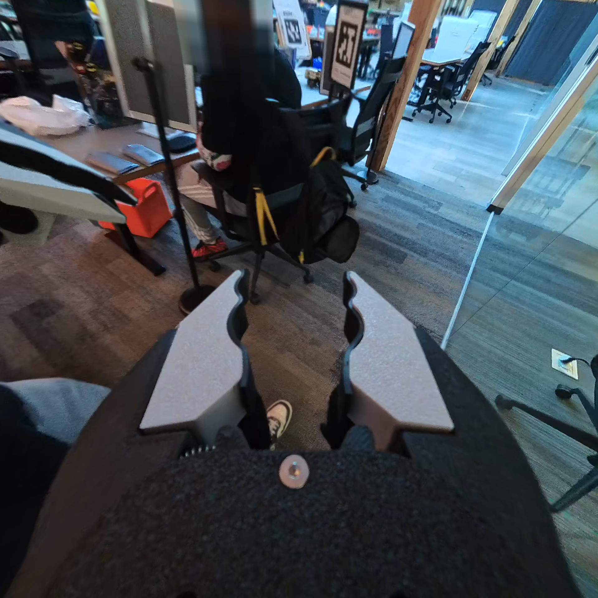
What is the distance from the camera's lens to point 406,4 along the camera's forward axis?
2.104m

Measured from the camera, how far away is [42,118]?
1.141 m

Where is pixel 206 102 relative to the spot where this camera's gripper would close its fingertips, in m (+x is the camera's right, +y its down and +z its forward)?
(-0.315, -0.658, 0.705)

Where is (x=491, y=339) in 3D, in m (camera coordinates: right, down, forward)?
(1.159, 0.247, 1.514)

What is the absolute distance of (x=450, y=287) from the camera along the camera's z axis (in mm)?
1780

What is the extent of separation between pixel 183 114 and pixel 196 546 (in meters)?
1.091

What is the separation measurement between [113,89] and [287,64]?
0.922 meters

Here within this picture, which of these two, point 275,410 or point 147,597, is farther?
point 275,410

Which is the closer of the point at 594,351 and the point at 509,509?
the point at 509,509

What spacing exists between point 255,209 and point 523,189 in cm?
241.7

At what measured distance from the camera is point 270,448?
1.044 metres

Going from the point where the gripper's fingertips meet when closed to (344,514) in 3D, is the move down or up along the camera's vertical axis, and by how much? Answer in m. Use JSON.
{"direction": "down", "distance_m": 0.053}

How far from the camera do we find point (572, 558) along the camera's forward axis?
3.016 ft

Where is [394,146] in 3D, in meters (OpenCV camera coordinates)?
(1.302, -2.068, 3.411)

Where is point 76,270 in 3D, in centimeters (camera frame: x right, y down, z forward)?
(-139.4, -17.8, 156.9)

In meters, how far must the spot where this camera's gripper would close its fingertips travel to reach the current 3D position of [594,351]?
2.283

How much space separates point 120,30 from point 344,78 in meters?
1.041

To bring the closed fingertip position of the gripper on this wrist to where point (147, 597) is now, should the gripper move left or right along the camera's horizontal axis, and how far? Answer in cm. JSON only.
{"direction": "left", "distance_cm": 2.1}

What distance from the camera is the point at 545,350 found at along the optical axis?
1.498 metres

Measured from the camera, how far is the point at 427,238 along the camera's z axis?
6.979ft

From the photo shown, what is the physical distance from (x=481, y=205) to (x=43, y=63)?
12.303 ft

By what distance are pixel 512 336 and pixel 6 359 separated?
2.729 m

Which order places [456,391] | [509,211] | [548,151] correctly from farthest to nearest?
1. [509,211]
2. [548,151]
3. [456,391]

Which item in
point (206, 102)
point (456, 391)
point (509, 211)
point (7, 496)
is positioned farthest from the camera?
point (509, 211)

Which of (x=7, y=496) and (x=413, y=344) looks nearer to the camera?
(x=413, y=344)

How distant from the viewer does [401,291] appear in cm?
171.2

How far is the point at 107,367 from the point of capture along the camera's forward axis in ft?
3.962
